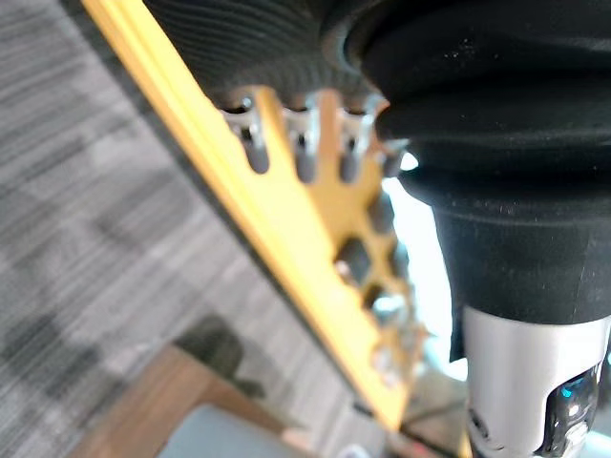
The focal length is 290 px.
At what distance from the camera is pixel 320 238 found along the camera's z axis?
2.066 feet

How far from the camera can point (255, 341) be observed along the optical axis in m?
0.778

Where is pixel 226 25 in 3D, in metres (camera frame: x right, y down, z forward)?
(-0.022, -0.052, 0.070)

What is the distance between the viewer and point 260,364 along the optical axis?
31.58 inches

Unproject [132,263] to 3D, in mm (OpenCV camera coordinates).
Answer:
(-345, 46, 532)

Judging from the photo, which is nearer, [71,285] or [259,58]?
[259,58]

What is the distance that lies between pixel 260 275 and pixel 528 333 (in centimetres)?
73.5

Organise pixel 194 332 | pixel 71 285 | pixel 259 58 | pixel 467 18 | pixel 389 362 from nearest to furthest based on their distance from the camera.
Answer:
pixel 467 18
pixel 259 58
pixel 71 285
pixel 194 332
pixel 389 362

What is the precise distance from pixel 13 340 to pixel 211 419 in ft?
1.026

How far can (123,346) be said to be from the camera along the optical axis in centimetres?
52.9

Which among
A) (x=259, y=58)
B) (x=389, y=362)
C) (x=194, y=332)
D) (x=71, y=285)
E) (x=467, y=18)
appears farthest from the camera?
(x=389, y=362)

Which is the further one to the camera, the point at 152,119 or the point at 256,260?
the point at 256,260

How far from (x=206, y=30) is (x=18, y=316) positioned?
0.563 metres

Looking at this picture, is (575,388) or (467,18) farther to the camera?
(575,388)

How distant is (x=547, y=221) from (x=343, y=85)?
0.065 m

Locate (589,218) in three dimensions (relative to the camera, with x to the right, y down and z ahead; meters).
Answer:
(0.048, -0.004, 0.051)

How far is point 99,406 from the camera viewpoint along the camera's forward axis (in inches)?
19.83

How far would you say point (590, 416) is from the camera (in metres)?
0.093

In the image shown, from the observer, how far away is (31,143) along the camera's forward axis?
415 mm

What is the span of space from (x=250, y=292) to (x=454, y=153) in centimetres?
73.8

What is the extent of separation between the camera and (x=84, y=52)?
0.452 meters

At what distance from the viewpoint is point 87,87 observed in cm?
46.1

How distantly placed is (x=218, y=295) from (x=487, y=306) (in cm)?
67.3
